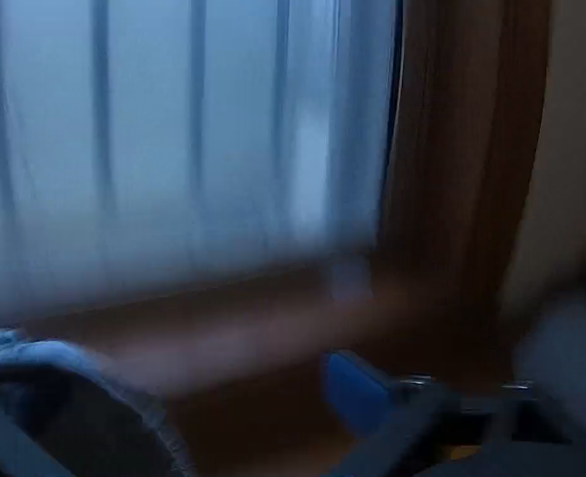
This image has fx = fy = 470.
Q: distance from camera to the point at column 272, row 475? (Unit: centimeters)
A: around 46 cm
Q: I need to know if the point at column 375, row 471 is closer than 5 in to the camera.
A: yes
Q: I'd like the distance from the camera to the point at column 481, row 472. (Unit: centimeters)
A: around 6 cm
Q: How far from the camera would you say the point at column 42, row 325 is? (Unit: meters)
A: around 0.53 m
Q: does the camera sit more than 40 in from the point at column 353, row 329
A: no
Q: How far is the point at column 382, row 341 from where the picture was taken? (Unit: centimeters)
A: around 63 cm
